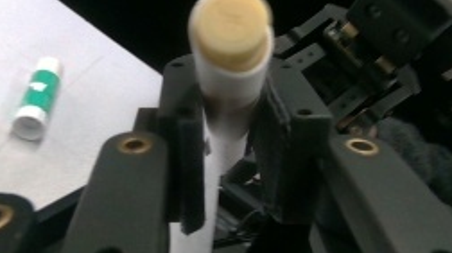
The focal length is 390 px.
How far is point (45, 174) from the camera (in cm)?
30.2
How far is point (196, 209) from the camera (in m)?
0.088
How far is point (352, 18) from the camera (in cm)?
22.5
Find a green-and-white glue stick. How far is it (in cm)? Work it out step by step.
Position in the image: (33, 113)
Opposite edges: (26, 94), (53, 103)
Size in the image = sqrt((53 - 26)^2 + (103 - 94)^2) = 28 px
Actual size ≈ 2.2 cm
Distance from the camera = focal length * actual size / size in the image = 390 * 2.2 / 28 = 30.6 cm
